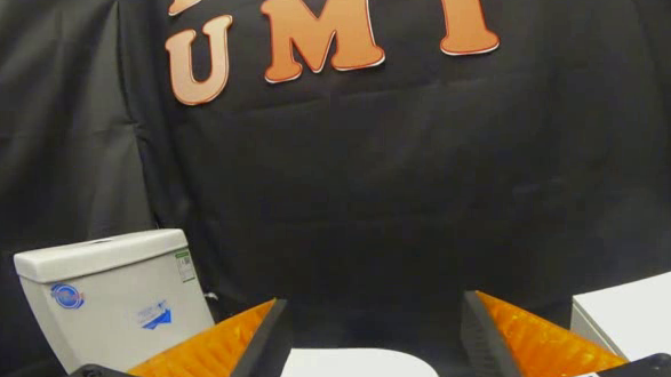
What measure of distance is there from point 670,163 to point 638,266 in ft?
1.375

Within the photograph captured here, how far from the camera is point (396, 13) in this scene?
108.1 cm

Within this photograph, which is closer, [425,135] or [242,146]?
[425,135]

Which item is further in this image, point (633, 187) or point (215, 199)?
point (215, 199)

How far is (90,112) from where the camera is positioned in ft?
4.419

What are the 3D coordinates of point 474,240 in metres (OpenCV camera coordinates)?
(0.439, 0.198, 1.128)

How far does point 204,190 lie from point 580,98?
1410 millimetres

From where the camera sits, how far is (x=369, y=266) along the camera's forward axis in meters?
1.259

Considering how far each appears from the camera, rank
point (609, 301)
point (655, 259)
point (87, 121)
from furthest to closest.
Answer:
point (87, 121), point (655, 259), point (609, 301)

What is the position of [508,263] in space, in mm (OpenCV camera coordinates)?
(551, 292, 1106)

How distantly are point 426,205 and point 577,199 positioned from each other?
49.1 centimetres

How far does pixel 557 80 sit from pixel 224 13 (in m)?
1.274

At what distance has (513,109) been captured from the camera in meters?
1.018

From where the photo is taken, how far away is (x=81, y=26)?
1.317 metres

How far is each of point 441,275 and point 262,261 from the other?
26.43 inches

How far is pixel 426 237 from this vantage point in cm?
117.7

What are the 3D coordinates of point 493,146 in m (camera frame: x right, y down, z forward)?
(0.478, -0.140, 1.059)

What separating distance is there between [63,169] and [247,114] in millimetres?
810

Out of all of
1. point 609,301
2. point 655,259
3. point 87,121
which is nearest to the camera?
point 609,301

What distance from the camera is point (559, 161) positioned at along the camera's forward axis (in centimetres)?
99.8

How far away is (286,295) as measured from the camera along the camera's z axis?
1.405m

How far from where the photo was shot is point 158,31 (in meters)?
1.452

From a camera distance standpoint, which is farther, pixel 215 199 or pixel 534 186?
pixel 215 199
